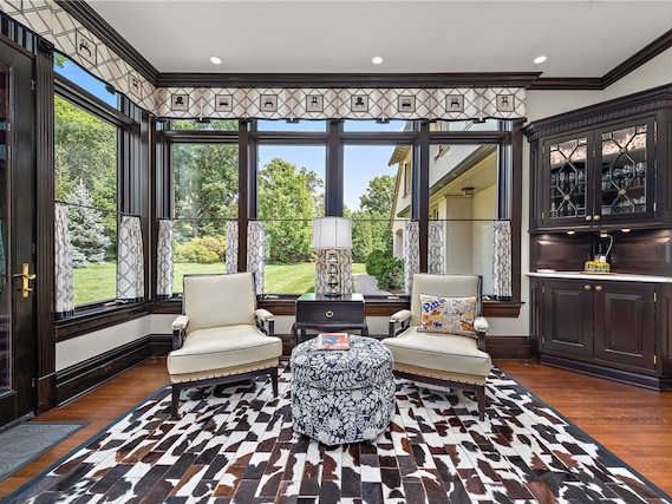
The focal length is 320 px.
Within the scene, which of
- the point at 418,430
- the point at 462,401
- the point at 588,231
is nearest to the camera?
the point at 418,430

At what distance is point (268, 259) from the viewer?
12.9 ft

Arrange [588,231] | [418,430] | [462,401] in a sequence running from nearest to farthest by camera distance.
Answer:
[418,430] < [462,401] < [588,231]

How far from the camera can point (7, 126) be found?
92.1 inches

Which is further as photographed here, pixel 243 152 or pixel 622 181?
pixel 243 152

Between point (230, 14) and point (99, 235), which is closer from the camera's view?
point (230, 14)

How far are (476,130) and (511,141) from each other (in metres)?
0.41

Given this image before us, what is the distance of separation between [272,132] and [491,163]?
104 inches

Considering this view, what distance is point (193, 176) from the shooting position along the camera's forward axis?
3.93m

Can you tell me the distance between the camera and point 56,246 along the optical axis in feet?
8.68

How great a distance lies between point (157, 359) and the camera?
370 cm

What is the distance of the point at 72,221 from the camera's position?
2945 millimetres

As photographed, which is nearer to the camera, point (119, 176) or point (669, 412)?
point (669, 412)

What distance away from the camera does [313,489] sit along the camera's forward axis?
1.65m

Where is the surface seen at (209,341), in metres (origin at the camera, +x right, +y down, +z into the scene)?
(-0.99, 0.71, 2.60)

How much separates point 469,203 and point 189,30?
3.38 meters

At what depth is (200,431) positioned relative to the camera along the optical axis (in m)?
2.20

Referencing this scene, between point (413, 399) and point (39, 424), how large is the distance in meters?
2.71

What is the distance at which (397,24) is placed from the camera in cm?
271

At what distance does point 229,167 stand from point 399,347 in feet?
9.34

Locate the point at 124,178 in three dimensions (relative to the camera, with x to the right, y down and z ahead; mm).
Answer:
(-2245, -781, 3559)

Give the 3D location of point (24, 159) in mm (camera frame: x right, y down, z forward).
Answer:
(-2223, -659, 2423)

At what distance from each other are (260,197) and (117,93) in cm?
170
